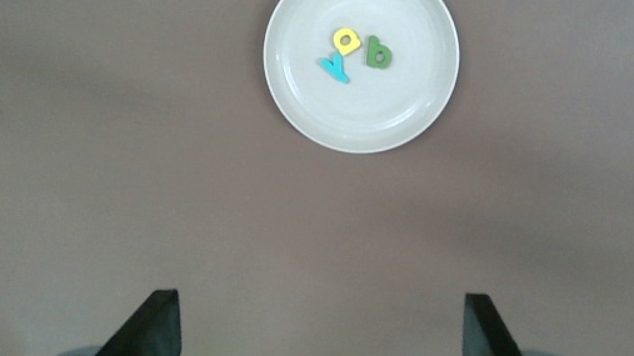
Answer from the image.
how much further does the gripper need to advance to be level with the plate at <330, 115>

For the fingertips to be even with the plate at <330, 115>, the arm must advance 369 mm.

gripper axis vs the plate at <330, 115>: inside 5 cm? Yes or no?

yes

